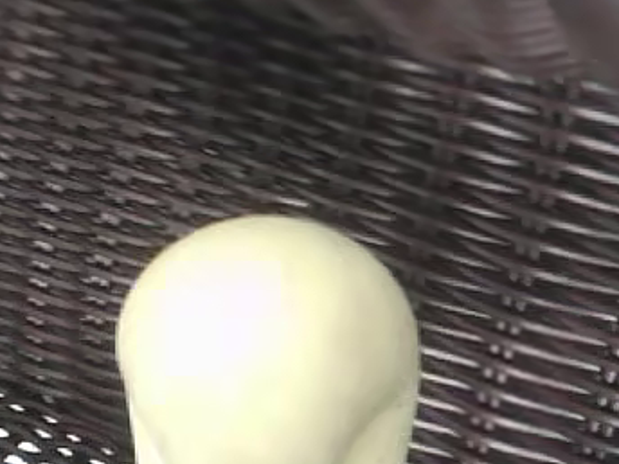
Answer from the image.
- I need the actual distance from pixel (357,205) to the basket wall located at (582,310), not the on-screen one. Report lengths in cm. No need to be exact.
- About 5 centimetres.
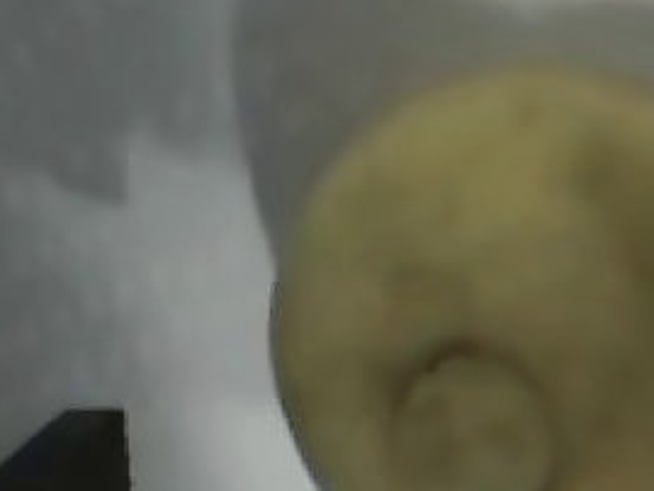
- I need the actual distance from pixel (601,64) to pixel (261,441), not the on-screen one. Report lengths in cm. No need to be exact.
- About 6 centimetres.
